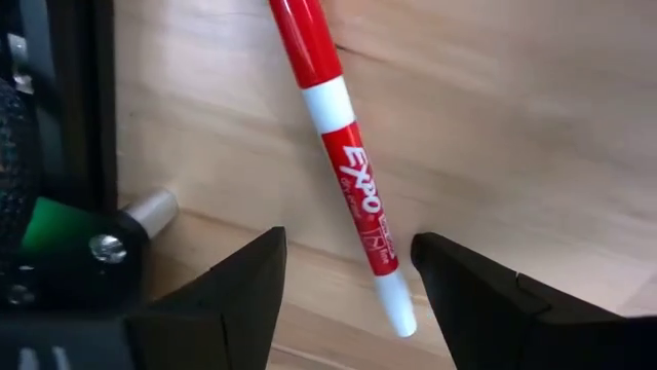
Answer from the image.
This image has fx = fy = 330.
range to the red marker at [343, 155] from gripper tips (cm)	3.9
